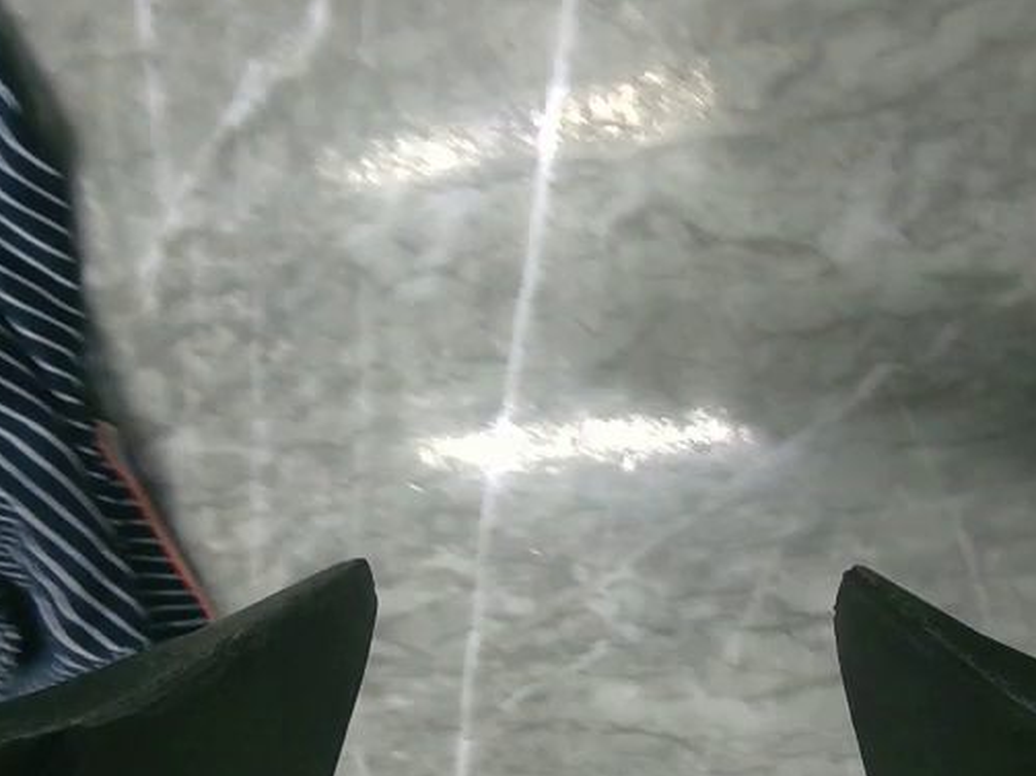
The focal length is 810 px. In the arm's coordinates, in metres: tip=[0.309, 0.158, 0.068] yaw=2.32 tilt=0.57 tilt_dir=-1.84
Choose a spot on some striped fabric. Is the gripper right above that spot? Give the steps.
Striped fabric: at (68, 579)
Going straight down, the gripper lands at: (681, 475)
Error right in the picture ≈ -0.174 m
Error up in the picture ≈ -0.040 m
Picture right, in the arm's axes = (cos(yaw), sin(yaw)) = (cos(2.32), sin(2.32)) = (-0.681, 0.732)
Picture up, in the arm's axes = (-sin(yaw), cos(yaw)) = (-0.732, -0.681)
Move = error right × picture right + error up × picture up = -0.174 × (-0.681, 0.732) + (-0.040) × (-0.732, -0.681) = (0.148, -0.100) m
Goal = tip + move = (0.309, 0.158) + (0.148, -0.100) = (0.457, 0.058) m
Length of the move = √(0.148² + (-0.100)²) = 0.179 m
Lined up (within 0.02 m)? 0.179 ≥ 0.02, so no
